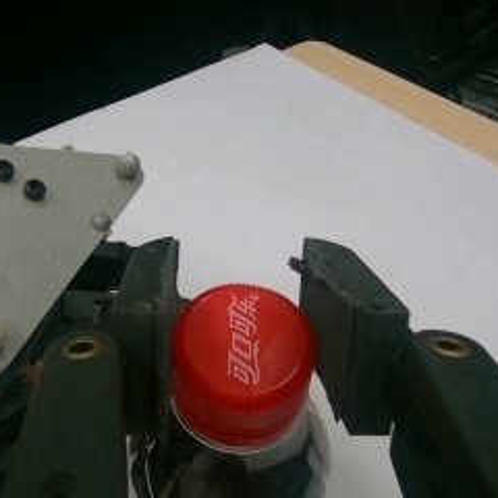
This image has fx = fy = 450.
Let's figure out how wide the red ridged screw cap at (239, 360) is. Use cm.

2.8 cm

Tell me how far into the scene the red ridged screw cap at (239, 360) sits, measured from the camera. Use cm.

8.5 cm

